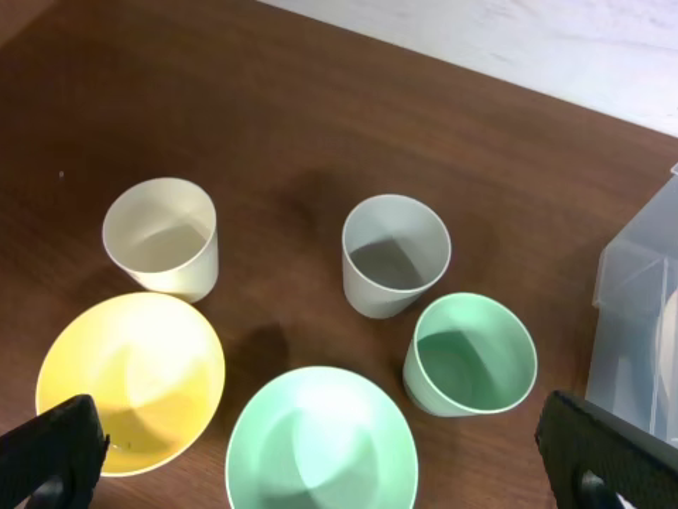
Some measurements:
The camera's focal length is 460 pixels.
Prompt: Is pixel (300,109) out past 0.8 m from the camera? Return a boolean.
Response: False

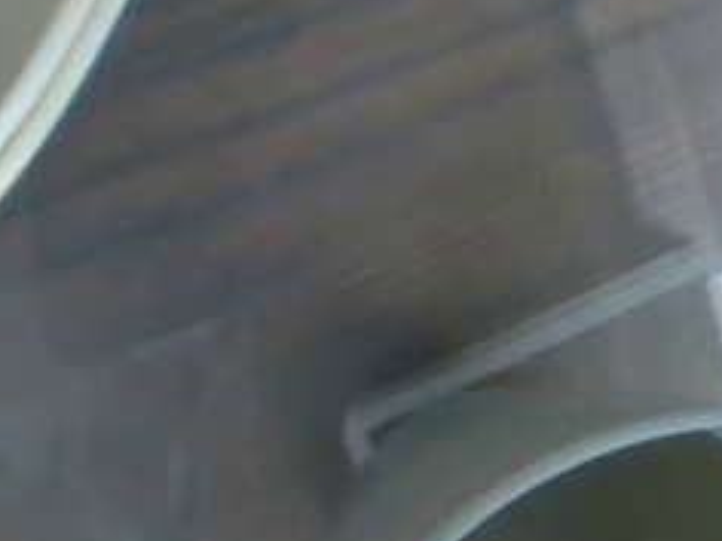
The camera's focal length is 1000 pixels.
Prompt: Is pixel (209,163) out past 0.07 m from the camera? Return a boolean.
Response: True

